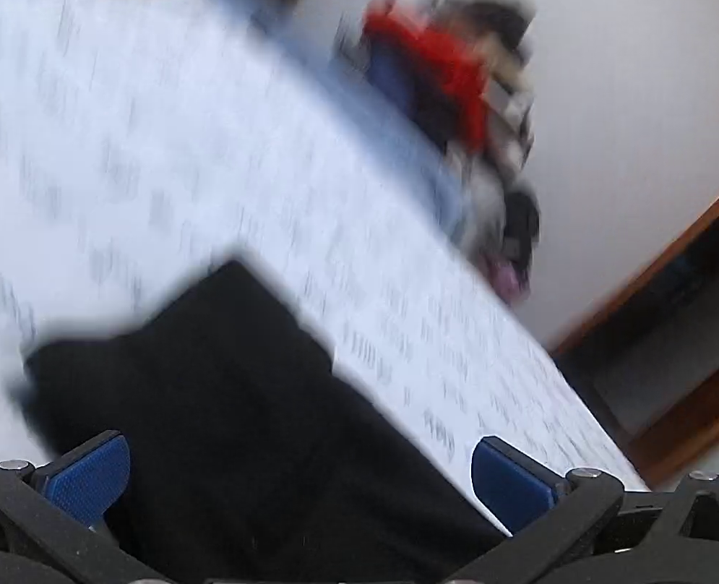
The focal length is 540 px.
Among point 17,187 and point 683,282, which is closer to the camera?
point 17,187

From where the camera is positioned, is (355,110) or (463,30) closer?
(355,110)

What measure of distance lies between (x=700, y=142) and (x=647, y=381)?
6.537 ft

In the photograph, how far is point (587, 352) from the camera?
372.8cm

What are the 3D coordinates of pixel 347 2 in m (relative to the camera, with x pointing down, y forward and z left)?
(-1.530, 2.556, 0.035)

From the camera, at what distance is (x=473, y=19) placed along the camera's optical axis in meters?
2.024

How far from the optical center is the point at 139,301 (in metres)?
0.240

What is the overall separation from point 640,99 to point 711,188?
1.882ft

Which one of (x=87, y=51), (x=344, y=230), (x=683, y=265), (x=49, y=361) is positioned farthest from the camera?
(x=683, y=265)

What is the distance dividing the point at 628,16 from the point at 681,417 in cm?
198.4

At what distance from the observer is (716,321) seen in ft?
11.016

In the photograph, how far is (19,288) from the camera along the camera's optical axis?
7.33 inches

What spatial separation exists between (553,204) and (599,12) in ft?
3.292

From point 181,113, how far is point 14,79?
6.24 inches

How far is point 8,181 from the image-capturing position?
214 mm

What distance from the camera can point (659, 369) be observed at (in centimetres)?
354.6

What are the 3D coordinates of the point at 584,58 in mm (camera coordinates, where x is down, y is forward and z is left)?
(-1123, 2265, -1103)

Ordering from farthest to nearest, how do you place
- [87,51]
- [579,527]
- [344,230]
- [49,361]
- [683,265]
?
[683,265], [344,230], [87,51], [49,361], [579,527]

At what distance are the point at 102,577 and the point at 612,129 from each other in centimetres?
272.8

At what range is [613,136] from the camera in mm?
2334

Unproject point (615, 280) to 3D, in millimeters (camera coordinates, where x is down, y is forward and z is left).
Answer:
(-65, 2523, -1306)

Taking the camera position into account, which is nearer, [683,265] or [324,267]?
[324,267]

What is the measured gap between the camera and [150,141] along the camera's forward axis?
1.117ft
